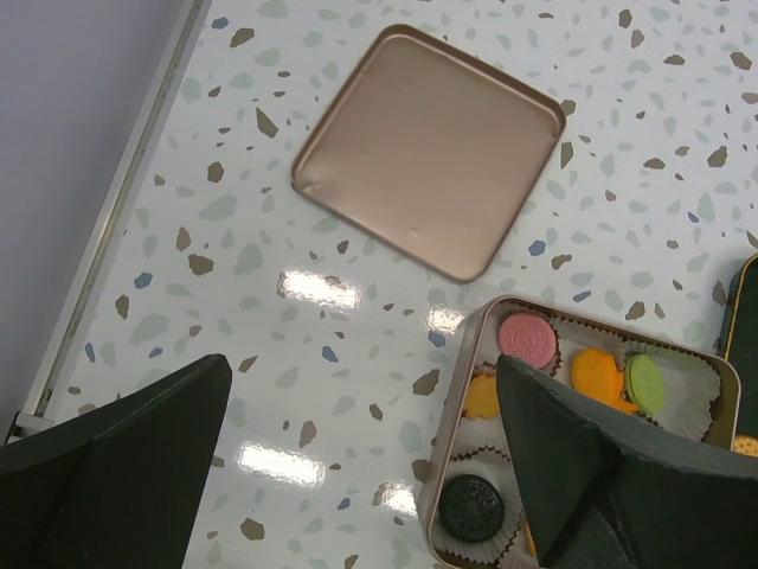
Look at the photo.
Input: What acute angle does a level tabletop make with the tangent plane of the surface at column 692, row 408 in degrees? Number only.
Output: 76
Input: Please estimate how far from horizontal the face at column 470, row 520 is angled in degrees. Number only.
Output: 10
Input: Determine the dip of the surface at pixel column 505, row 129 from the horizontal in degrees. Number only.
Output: 0
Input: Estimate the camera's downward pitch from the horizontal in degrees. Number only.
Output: 79
